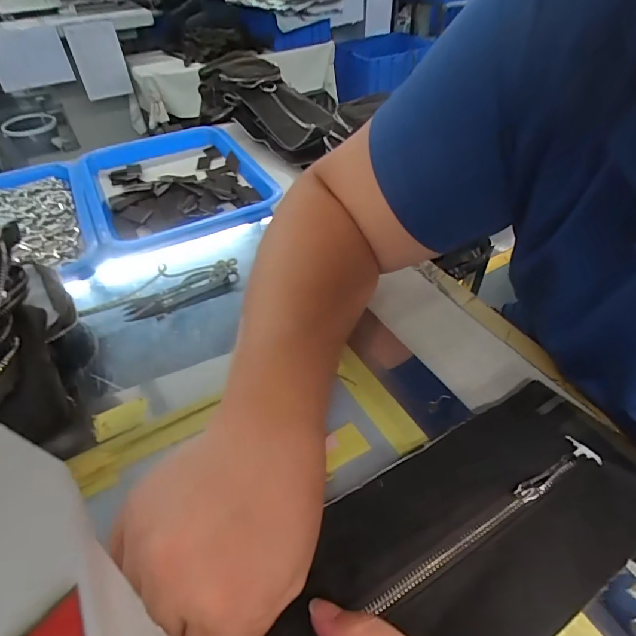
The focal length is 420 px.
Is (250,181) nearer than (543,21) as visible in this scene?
No

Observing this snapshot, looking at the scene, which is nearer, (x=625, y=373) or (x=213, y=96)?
(x=625, y=373)

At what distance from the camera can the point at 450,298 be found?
1.414ft

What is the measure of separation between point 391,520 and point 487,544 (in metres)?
0.06

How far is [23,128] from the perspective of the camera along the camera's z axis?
2.11 m

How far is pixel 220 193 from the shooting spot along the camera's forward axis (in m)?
0.56

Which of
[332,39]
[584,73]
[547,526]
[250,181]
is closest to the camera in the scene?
[584,73]

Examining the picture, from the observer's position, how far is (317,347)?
0.905 feet

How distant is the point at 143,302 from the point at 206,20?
2330 mm

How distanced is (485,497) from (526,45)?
0.26 m

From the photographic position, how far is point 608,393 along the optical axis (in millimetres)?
290

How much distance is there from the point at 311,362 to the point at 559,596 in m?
0.19

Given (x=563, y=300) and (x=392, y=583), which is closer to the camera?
(x=392, y=583)

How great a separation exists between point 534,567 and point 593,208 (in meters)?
0.20

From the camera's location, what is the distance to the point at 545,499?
0.27m

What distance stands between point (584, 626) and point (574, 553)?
1.46 inches

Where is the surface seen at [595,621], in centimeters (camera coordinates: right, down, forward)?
(14.7, 16.1, 22.4)

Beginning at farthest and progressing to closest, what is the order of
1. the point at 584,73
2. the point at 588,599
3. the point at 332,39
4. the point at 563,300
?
the point at 332,39 → the point at 563,300 → the point at 588,599 → the point at 584,73

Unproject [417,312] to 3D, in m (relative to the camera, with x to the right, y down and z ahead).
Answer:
(0.099, -0.006, 0.420)

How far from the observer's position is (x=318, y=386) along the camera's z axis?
25.6 centimetres

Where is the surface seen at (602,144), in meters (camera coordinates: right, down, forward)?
(0.145, -0.088, 0.216)

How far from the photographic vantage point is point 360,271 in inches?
13.22

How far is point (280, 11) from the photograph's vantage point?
1.90m
